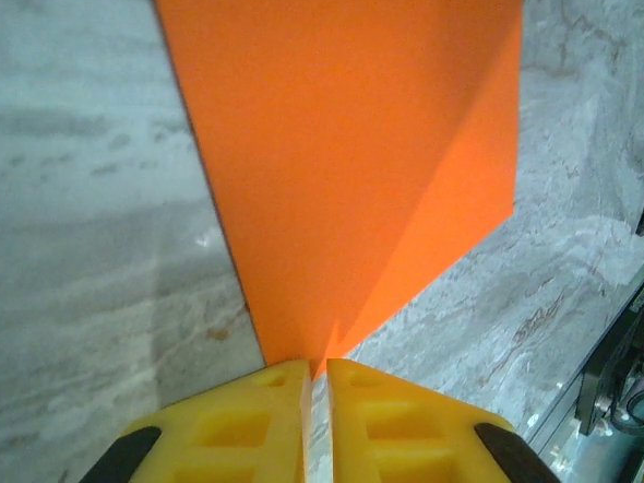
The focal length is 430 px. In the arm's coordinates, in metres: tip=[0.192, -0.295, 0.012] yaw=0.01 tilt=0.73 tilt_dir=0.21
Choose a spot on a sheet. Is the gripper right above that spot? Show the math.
Sheet: at (345, 121)
Spot straight below the gripper: (308, 378)
Gap right in the image ≈ 0.009 m
Gap up in the image ≈ 0.055 m
Image right, in the arm's axes = (cos(yaw), sin(yaw)) = (cos(0.01), sin(0.01)) = (1.000, 0.010)
Image up, in the arm's axes = (-sin(yaw), cos(yaw)) = (-0.010, 1.000)
Move = gap right × image right + gap up × image up = 0.009 × (1.000, 0.010) + 0.055 × (-0.010, 1.000) = (0.008, 0.055) m
Target = tip + move = (0.192, -0.295) + (0.008, 0.055) = (0.200, -0.240) m
Distance to move = √(0.008² + 0.055²) = 0.056 m
Lined up (within 0.02 m)? 0.056 ≥ 0.02, so no
